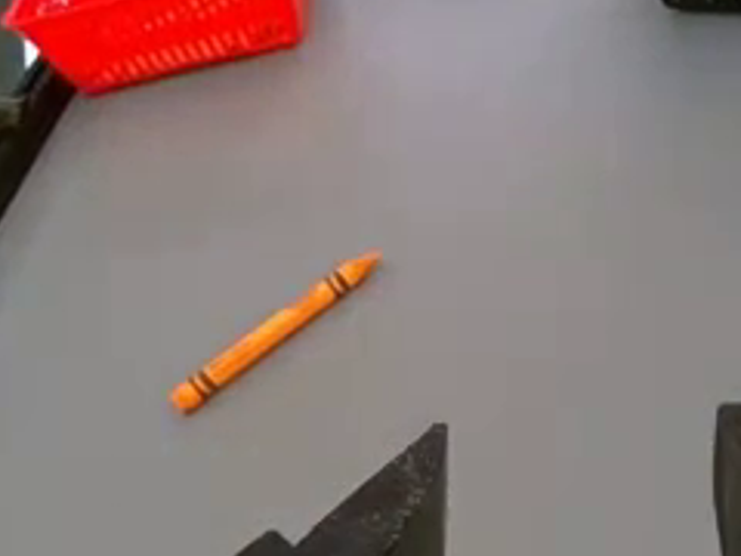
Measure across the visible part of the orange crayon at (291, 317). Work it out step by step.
Actual size ≈ 9.1 cm
Opposite edges: (173, 407), (375, 255)
Size in pixels = √((375 − 173)² + (407 − 255)²) = 253 px
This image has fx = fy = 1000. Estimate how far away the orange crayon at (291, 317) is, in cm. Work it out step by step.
Distance = focal length × actual size / size in pixels = 1000 × 9.1 / 253 = 36.0 cm
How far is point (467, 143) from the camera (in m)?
0.426
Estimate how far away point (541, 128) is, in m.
0.420
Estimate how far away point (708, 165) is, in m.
0.378
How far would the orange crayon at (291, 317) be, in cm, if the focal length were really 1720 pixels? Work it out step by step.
Distance = focal length × actual size / size in pixels = 1720 × 9.1 / 253 = 61.9 cm
